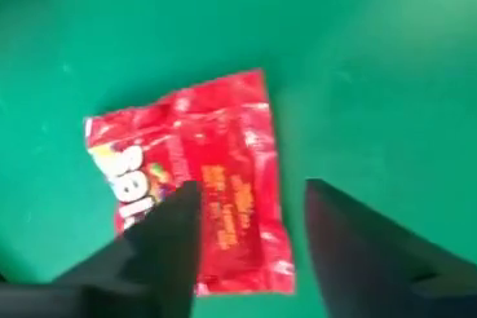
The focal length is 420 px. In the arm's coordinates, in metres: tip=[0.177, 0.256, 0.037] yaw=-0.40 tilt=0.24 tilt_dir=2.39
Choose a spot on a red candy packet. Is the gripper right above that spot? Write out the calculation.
Red candy packet: at (195, 137)
Spot straight below the gripper: (271, 163)
Error right in the picture ≈ -0.024 m
Error up in the picture ≈ 0.008 m
Picture right, in the arm's axes = (cos(yaw), sin(yaw)) = (cos(-0.40), sin(-0.40)) = (0.921, -0.389)
Picture up, in the arm's axes = (-sin(yaw), cos(yaw)) = (0.389, 0.921)
Move = error right × picture right + error up × picture up = -0.024 × (0.921, -0.389) + 0.008 × (0.389, 0.921) = (-0.019, 0.017) m
Goal = tip + move = (0.177, 0.256) + (-0.019, 0.017) = (0.158, 0.273) m
Length of the move = √((-0.019)² + 0.017²) = 0.025 m
Lined up (within 0.02 m)? 0.025 ≥ 0.02, so no
